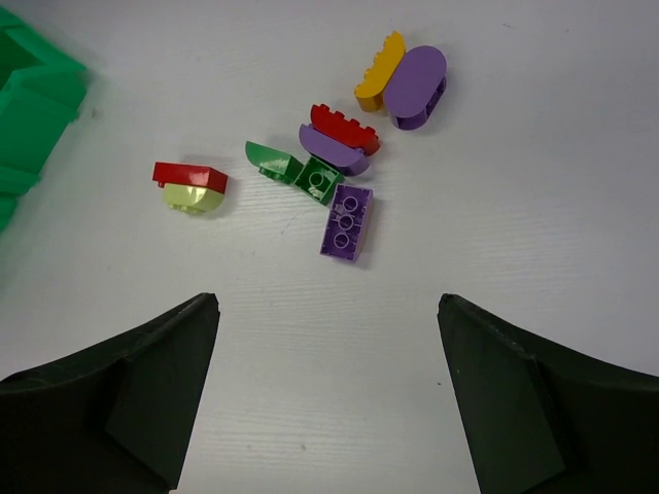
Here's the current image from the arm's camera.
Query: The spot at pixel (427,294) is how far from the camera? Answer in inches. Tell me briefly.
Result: 13.5 inches.
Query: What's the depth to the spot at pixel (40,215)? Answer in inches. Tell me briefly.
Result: Depth: 18.6 inches.
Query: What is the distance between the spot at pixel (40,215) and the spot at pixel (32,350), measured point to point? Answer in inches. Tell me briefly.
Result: The distance is about 6.1 inches.
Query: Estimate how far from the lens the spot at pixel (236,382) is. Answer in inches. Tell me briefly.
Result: The depth is 15.2 inches.
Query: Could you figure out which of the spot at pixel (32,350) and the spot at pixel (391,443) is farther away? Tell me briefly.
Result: The farther one is the spot at pixel (32,350).
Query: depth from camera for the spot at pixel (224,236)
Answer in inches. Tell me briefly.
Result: I'd estimate 15.8 inches.
